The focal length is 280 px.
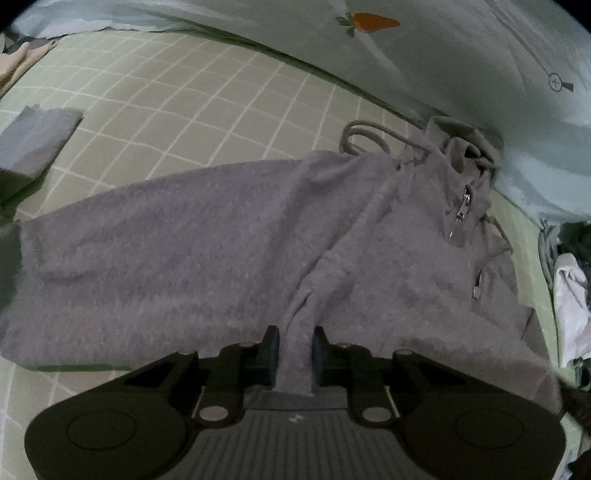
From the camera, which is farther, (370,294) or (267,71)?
(267,71)

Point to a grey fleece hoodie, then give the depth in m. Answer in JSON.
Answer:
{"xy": [207, 240], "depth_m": 0.169}

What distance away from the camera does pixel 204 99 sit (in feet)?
0.731

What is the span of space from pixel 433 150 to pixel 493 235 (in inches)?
5.25

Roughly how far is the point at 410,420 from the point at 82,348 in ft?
0.542

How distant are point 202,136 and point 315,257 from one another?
5.73 inches

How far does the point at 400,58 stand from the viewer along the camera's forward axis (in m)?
0.247

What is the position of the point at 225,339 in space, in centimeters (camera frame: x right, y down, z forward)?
(-4.2, 3.5, 14.5)

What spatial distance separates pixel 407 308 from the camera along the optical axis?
0.195 m

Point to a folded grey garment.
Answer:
(33,140)

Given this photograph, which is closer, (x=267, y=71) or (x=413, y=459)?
(x=413, y=459)

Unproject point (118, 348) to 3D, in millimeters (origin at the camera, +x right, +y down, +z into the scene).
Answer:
(-101, 40, 124)

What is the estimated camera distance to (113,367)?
125mm

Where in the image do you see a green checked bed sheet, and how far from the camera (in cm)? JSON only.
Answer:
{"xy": [207, 107], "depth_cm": 22.0}

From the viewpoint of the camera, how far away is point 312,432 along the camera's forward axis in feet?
0.181

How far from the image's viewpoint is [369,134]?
0.283 metres

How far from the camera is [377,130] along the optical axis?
0.299 meters

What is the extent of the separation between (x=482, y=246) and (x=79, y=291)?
1.242ft

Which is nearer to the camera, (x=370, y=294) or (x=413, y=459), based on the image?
(x=413, y=459)

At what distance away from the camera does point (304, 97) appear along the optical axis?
274 mm
